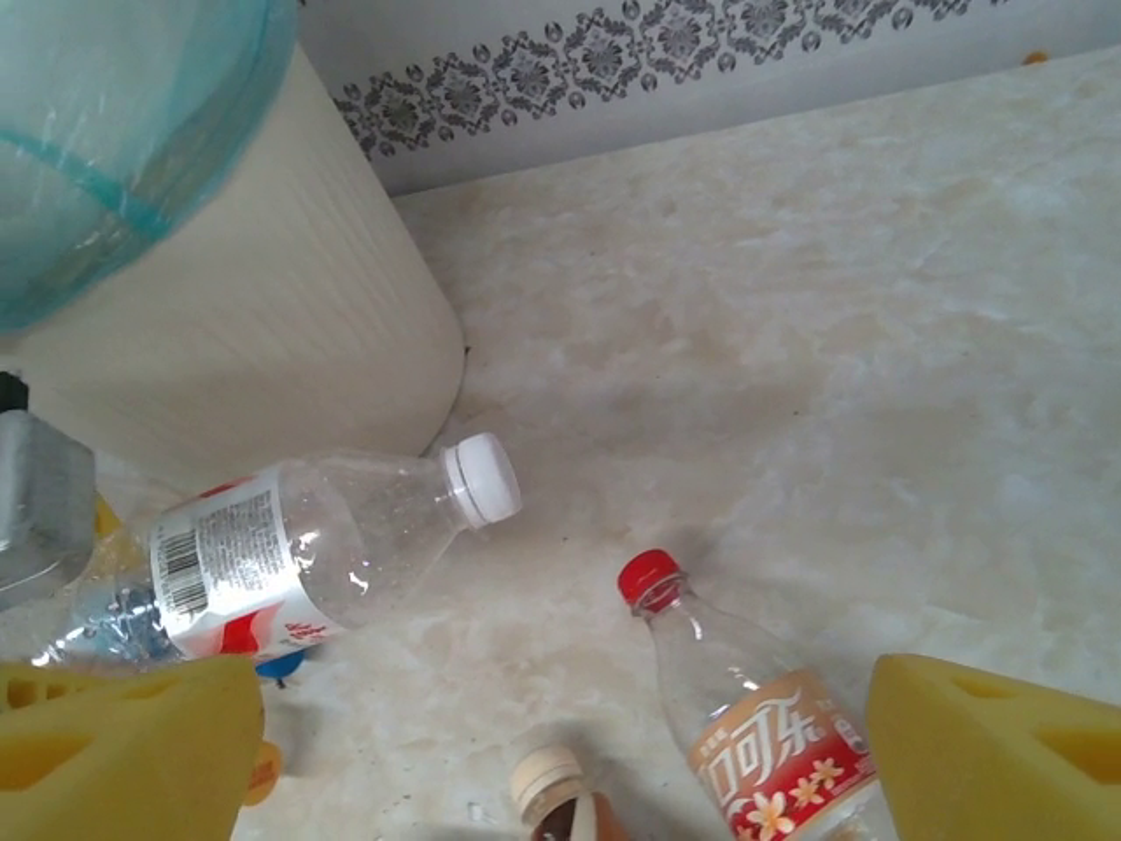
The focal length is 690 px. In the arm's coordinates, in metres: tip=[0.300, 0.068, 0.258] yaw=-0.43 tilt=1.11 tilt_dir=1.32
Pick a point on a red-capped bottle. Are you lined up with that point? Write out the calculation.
Red-capped bottle: at (776, 752)
Going straight down, the gripper lands at: (750, 831)
Offset right in the image ≈ 0.015 m
Offset up in the image ≈ 0.023 m
Image right, in the arm's axes = (cos(yaw), sin(yaw)) = (cos(-0.43), sin(-0.43)) = (0.909, -0.417)
Image up, in the arm's axes = (-sin(yaw), cos(yaw)) = (0.417, 0.909)
Move = offset right × image right + offset up × image up = 0.015 × (0.909, -0.417) + 0.023 × (0.417, 0.909) = (0.023, 0.015) m
Target = tip + move = (0.300, 0.068) + (0.023, 0.015) = (0.323, 0.083) m
Length of the move = √(0.023² + 0.015²) = 0.027 m
Lined up (within 0.02 m)? 0.027 ≥ 0.02, so no
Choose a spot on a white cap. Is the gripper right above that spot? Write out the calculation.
White cap: at (480, 473)
Going straight down, the gripper lands at: (750, 831)
Offset right in the image ≈ -0.062 m
Offset up in the image ≈ 0.101 m
Image right, in the arm's axes = (cos(yaw), sin(yaw)) = (cos(-0.43), sin(-0.43)) = (0.909, -0.417)
Image up, in the arm's axes = (-sin(yaw), cos(yaw)) = (0.417, 0.909)
Move = offset right × image right + offset up × image up = -0.062 × (0.909, -0.417) + 0.101 × (0.417, 0.909) = (-0.014, 0.118) m
Target = tip + move = (0.300, 0.068) + (-0.014, 0.118) = (0.286, 0.186) m
Length of the move = √((-0.014)² + 0.118²) = 0.119 m
Lined up (within 0.02 m)? 0.119 ≥ 0.02, so no
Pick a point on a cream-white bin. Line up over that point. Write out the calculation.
Cream-white bin: at (286, 328)
Going straight down, the gripper lands at: (750, 831)
Offset right in the image ≈ -0.178 m
Offset up in the image ≈ 0.212 m
Image right, in the arm's axes = (cos(yaw), sin(yaw)) = (cos(-0.43), sin(-0.43)) = (0.909, -0.417)
Image up, in the arm's axes = (-sin(yaw), cos(yaw)) = (0.417, 0.909)
Move = offset right × image right + offset up × image up = -0.178 × (0.909, -0.417) + 0.212 × (0.417, 0.909) = (-0.073, 0.267) m
Target = tip + move = (0.300, 0.068) + (-0.073, 0.267) = (0.227, 0.335) m
Length of the move = √((-0.073)² + 0.267²) = 0.277 m
Already lined up (within 0.02 m)? 0.277 ≥ 0.02, so no
